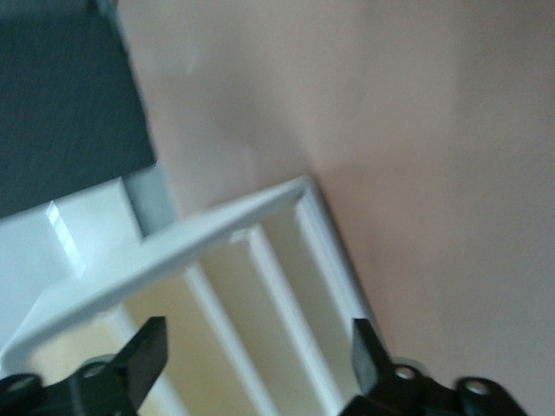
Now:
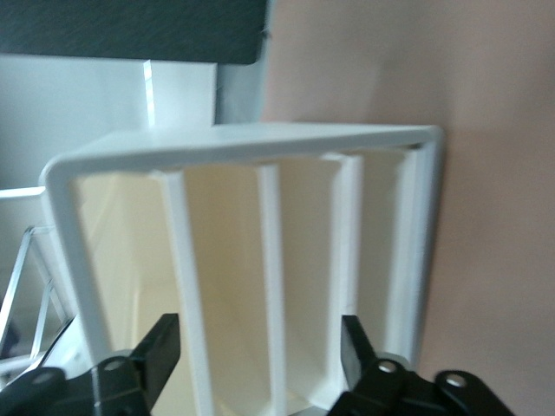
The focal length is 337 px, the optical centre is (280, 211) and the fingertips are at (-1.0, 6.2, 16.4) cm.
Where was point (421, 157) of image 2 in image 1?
[306, 202]
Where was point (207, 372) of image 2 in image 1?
out of view
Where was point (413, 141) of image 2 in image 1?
[294, 193]
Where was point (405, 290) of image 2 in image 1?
[349, 309]
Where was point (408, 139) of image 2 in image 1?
[291, 194]
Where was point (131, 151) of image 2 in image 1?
[71, 309]
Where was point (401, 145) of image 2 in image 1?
[288, 200]
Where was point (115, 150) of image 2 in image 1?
[57, 314]
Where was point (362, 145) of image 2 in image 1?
[258, 213]
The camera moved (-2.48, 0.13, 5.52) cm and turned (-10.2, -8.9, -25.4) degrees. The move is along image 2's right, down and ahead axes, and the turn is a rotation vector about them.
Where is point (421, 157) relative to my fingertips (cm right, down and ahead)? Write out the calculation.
Same point in image 1: (306, 202)
Lens distortion: small
With the camera's turn undone = (306, 202) rotated by (10.2, 8.9, 25.4) degrees = (374, 166)
Disparity in x = 374 − 421 = -47 px
Pixels from centre = 374 − 280 = 94 px
Depth = (focal length × move right − pixels from centre × move ahead) ÷ disparity = (337 × (-2.48) − 94 × 5.52) ÷ (-47) = (-835.76 − 518.88) ÷ (-47) = -1354.64 ÷ (-47) = 28.8 cm
Right of the camera = (x − centre x) × depth ÷ focal length = (421 − 280) × 28.8 ÷ 337 = 12.0 cm
Down from the camera = (y − centre y) × depth ÷ focal length = (157 − 211) × 28.8 ÷ 337 = -4.6 cm
From the fingertips = (right, down, depth) − fingertips = (12.0, -4.6, 28.8) − (-1.0, 6.2, 16.4) = (13.0, -10.8, 12.4) cm
Between the fingers? no
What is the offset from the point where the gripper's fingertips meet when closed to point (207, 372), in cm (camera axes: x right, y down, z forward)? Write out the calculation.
Same point in image 1: out of view, so can't triangulate
Depth ≈ 25.3 cm
Right of the camera = (x − centre x) × depth ÷ focal length = (207 − 280) × 25.3 ÷ 337 = -5.5 cm
Down from the camera = (y − centre y) × depth ÷ focal length = (372 − 211) × 25.3 ÷ 337 = 12.1 cm
From the fingertips = (right, down, depth) − fingertips = (-5.5, 12.1, 25.3) − (-1.0, 6.2, 16.4) = (-4.5, 5.9, 8.9) cm
Between the fingers? no
